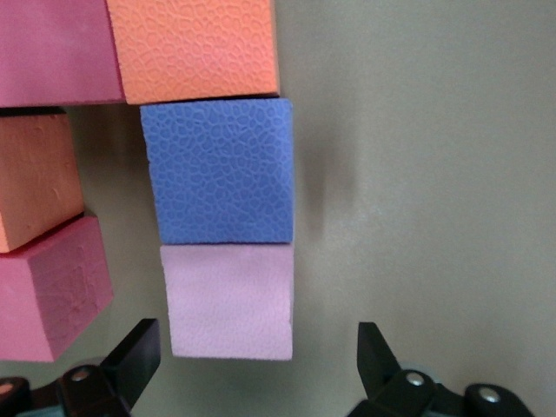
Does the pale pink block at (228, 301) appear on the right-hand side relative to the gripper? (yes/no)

No.

